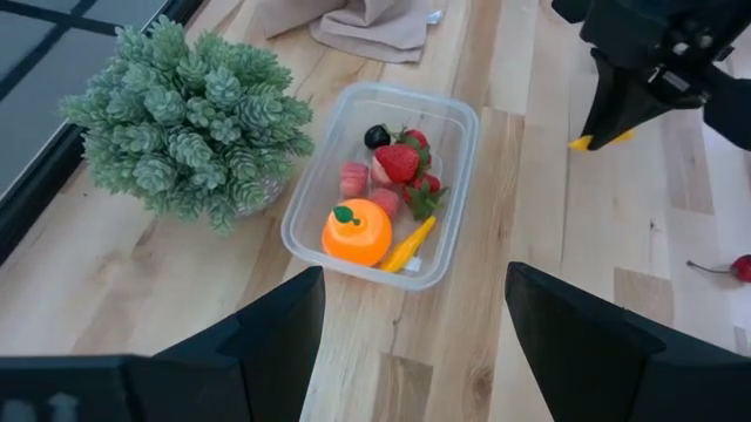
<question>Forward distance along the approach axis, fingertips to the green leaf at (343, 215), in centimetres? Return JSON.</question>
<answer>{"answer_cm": 16.8}</answer>
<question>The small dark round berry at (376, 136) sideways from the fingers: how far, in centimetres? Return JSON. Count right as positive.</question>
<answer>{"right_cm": -1.4}</answer>
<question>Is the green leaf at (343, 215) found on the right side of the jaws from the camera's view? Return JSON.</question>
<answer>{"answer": false}</answer>
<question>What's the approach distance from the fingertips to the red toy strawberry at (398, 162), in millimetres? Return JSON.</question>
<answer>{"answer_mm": 207}</answer>
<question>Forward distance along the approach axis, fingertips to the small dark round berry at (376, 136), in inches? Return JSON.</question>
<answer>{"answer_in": 10.1}</answer>
